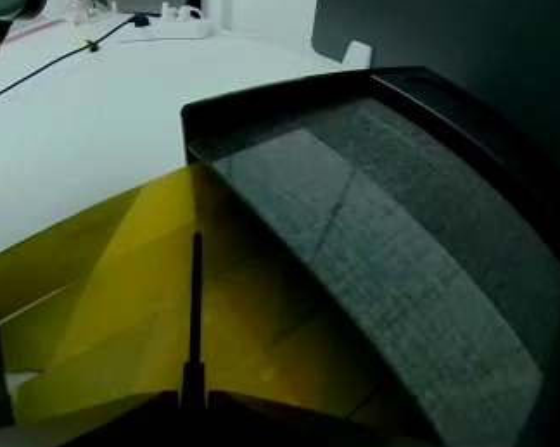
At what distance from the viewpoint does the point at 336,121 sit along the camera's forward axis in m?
0.16

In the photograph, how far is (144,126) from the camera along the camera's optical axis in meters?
0.23

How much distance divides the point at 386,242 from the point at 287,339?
0.07 metres

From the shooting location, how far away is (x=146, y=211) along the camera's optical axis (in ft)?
0.42

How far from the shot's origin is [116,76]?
32.8cm

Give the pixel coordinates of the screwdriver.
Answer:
(196,332)

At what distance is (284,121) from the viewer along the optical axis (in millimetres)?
149

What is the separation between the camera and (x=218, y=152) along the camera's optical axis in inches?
4.82

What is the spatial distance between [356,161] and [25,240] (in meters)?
0.17

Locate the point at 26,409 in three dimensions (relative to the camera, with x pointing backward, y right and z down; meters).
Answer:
(-0.068, -0.121, 0.093)

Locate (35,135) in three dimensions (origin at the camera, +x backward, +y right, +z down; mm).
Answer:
(-213, -269, -118)

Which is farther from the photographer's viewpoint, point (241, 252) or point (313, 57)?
point (313, 57)

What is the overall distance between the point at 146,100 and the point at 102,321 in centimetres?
26.9

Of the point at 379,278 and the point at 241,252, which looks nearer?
the point at 379,278

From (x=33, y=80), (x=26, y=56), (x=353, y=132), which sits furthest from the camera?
(x=26, y=56)

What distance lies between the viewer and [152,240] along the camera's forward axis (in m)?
0.14

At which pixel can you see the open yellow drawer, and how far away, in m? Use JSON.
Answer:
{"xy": [89, 280], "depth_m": 0.120}

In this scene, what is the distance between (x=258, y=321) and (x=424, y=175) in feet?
0.38

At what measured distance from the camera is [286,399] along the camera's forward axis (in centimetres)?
10.7
